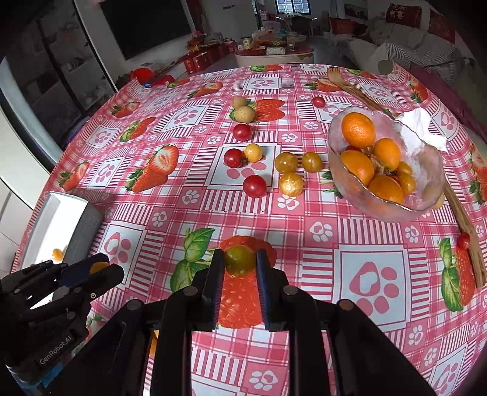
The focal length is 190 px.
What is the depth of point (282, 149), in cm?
20.2
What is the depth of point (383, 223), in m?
0.132
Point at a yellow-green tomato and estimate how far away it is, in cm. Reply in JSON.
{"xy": [240, 259], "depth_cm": 11.4}
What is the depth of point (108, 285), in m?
0.116
